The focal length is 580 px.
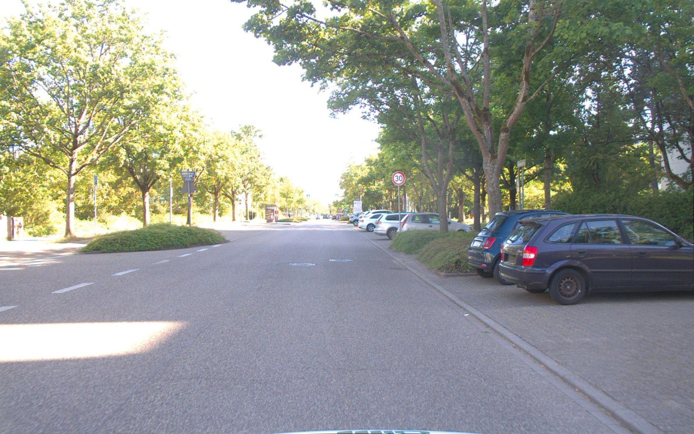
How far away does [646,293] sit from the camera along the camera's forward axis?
34.1ft

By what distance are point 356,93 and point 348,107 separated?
4.27 feet

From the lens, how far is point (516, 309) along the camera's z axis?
30.2ft

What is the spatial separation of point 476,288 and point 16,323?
8093 millimetres

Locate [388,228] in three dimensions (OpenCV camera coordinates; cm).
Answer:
(200, 79, 3280)

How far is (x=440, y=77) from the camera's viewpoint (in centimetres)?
1582

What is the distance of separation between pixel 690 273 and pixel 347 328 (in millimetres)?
5875

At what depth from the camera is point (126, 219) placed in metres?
42.0

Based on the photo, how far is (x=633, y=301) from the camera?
31.5 ft

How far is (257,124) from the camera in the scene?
2371 inches

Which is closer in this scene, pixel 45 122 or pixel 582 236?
pixel 582 236

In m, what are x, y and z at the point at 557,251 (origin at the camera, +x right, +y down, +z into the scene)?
(3.33, 0.59, 9.49)

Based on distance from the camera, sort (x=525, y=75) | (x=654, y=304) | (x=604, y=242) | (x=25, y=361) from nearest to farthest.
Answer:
(x=25, y=361)
(x=654, y=304)
(x=604, y=242)
(x=525, y=75)

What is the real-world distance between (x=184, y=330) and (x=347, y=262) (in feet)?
37.0

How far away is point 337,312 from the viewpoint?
9033 mm

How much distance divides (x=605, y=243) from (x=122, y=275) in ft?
35.9

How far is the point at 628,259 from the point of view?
31.3 feet

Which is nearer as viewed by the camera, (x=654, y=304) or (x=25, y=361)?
(x=25, y=361)

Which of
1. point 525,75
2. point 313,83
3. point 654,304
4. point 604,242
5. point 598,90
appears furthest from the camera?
point 598,90

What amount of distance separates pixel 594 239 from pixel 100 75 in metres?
21.6

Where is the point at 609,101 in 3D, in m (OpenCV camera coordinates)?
(12.17, -5.07, 27.65)

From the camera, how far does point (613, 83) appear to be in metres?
27.6

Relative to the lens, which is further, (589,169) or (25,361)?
(589,169)
